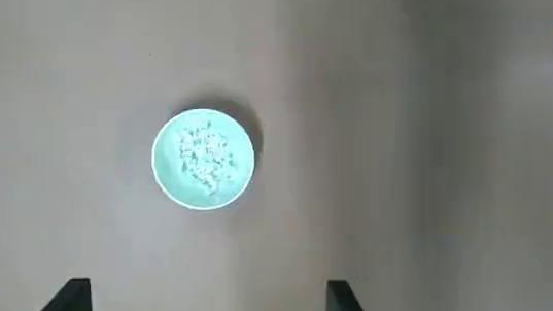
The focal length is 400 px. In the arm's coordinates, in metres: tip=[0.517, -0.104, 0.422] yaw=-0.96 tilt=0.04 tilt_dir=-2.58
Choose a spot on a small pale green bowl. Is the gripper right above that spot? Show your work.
Small pale green bowl: at (181, 184)
Spot straight below the gripper: (231, 144)
Gap right in the picture ~ -0.071 m
Gap up in the picture ~ -0.056 m
Picture right, in the arm's axes = (cos(yaw), sin(yaw)) = (cos(-0.96), sin(-0.96)) = (0.574, -0.819)
Picture up, in the arm's axes = (-sin(yaw), cos(yaw)) = (0.819, 0.574)
Move = gap right * picture right + gap up * picture up = -0.071 * (0.574, -0.819) + (-0.056) * (0.819, 0.574) = (-0.087, 0.026) m
New position = tip + move = (0.517, -0.104) + (-0.087, 0.026) = (0.430, -0.078) m
Length of the move = sqrt((-0.087)**2 + 0.026**2) = 0.091 m
Lined up (within 0.02 m)? 0.091 >= 0.02, so no
